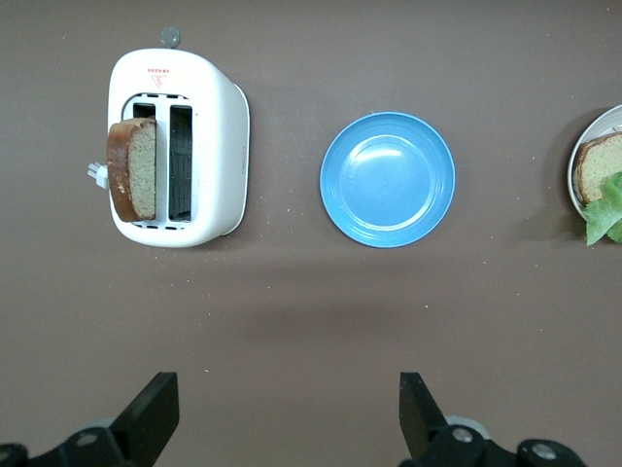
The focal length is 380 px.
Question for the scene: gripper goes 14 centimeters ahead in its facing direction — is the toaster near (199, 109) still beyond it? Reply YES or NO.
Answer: YES
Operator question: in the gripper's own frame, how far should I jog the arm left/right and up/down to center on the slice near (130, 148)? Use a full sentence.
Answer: The sideways and vertical offset from the gripper's axis to the slice near (130, 148) is 166 millimeters left and 130 millimeters up.
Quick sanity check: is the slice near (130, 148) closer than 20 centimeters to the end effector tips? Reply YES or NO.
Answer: NO
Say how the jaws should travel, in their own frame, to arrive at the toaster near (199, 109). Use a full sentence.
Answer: The fingertips will meet the toaster near (199, 109) after a gripper-frame move of 117 millimeters left, 181 millimeters up and 267 millimeters forward.
